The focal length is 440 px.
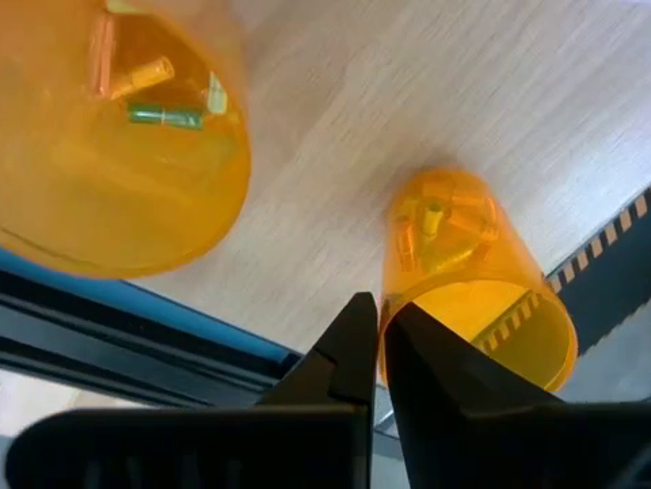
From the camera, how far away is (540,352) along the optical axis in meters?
0.109

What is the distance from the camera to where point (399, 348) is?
0.276ft

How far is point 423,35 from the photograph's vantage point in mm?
121

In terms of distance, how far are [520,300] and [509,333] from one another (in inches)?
0.45

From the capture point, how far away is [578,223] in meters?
0.166

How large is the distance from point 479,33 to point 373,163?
0.047 meters

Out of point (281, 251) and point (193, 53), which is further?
point (281, 251)

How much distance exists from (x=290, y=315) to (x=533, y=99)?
11.3 cm

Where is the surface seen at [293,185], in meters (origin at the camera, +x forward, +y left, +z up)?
(0.142, 0.010, 0.019)

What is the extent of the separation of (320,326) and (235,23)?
112 millimetres

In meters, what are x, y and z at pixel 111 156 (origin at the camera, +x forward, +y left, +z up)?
(0.125, 0.059, 0.024)

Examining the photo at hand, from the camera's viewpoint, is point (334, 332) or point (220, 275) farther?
point (220, 275)

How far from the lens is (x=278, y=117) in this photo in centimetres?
12.9

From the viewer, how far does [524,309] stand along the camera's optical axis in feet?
0.362

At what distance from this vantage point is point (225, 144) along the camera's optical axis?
0.129 meters

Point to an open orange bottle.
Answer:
(471, 285)

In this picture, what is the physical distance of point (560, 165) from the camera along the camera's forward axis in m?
0.151

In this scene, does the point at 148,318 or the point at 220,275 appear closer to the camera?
the point at 220,275
